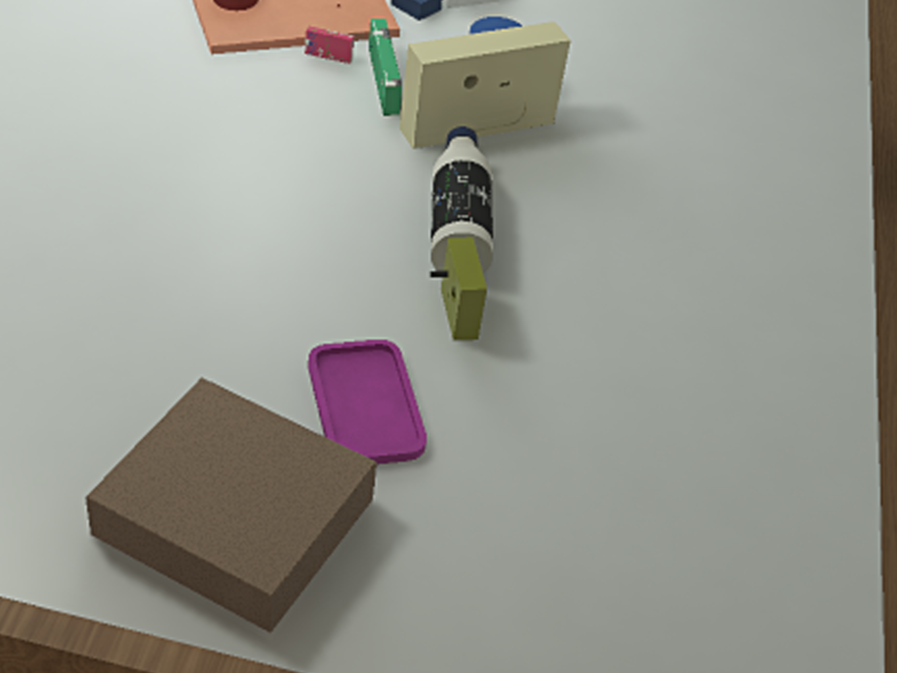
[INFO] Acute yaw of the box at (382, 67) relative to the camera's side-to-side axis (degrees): 81°
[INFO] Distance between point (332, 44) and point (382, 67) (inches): 3.3 inches
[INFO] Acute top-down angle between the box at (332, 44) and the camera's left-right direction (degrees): 14°
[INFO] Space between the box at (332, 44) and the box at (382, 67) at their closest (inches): 0.8 inches
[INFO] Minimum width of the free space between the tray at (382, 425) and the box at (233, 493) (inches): 0.6 inches
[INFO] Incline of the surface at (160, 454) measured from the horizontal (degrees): 0°
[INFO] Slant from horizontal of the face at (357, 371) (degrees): 0°
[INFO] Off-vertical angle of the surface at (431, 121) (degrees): 0°
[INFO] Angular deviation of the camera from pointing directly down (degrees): 47°
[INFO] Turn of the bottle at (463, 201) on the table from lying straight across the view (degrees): 90°
